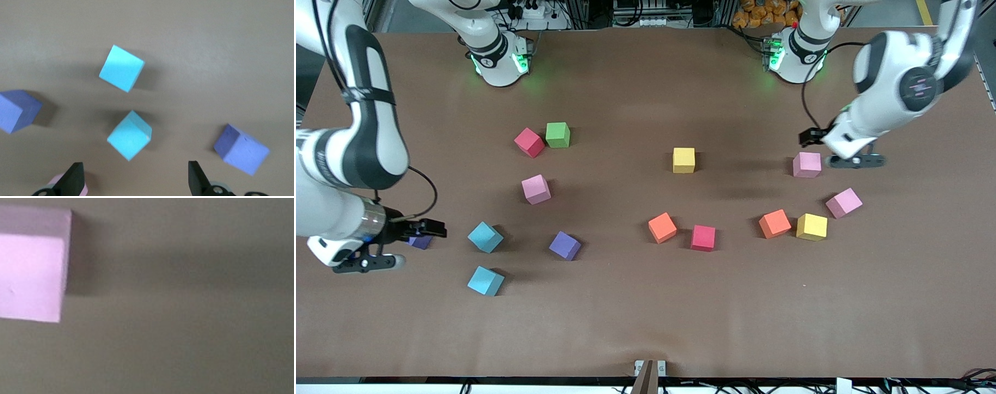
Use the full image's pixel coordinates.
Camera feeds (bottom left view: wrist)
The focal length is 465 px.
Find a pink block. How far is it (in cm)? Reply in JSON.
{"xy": [16, 262], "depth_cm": 28.4}
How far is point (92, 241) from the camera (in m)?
0.341
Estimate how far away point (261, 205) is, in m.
0.328
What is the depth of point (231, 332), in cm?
36.7
